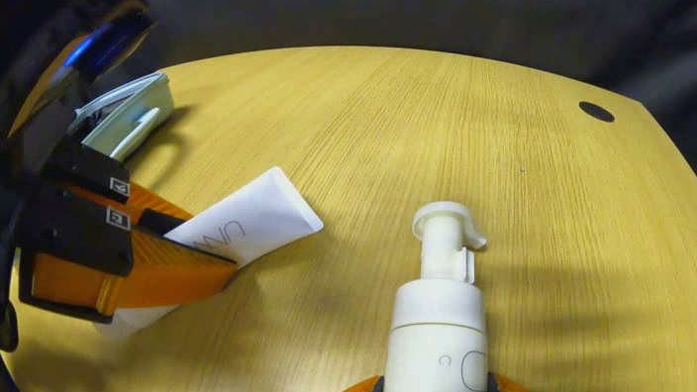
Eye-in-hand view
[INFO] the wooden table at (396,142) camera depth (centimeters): 29.9
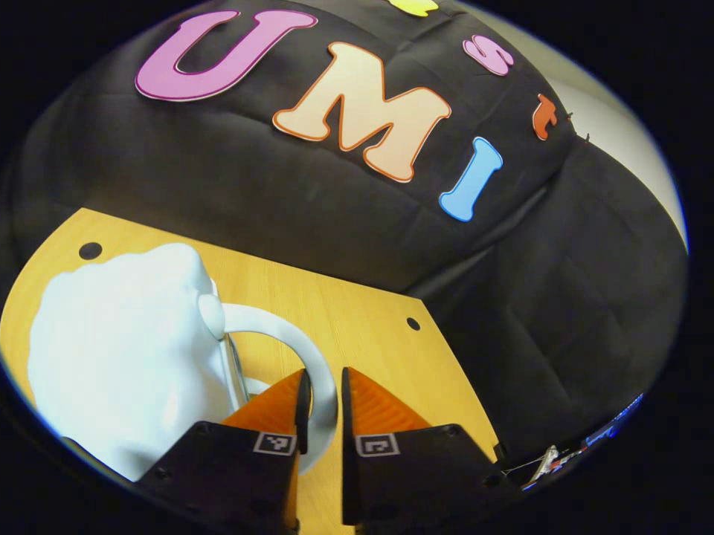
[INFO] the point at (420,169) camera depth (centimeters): 51.4
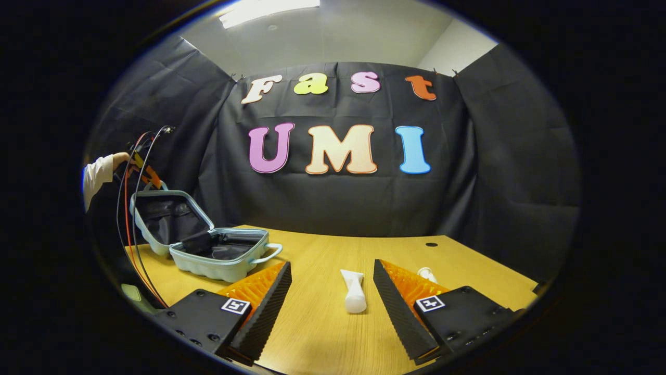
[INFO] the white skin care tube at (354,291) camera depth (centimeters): 24.7
